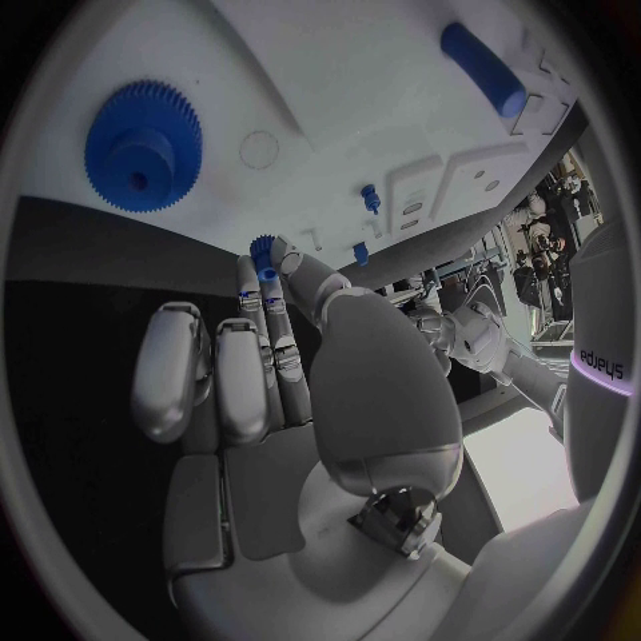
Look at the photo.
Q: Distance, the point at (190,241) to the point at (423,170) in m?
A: Roughly 0.208 m.
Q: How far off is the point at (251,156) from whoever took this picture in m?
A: Maybe 0.085 m.
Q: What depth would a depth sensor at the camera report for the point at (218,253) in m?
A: The point at (218,253) sits about 0.164 m away.
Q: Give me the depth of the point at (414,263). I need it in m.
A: That's 0.452 m.
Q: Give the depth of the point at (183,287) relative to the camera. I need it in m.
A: About 0.199 m.
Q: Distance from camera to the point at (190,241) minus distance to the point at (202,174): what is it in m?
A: 0.049 m more distance.
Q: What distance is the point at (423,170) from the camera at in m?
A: Approximately 0.116 m.
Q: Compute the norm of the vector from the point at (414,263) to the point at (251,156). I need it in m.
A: Just about 0.487 m.
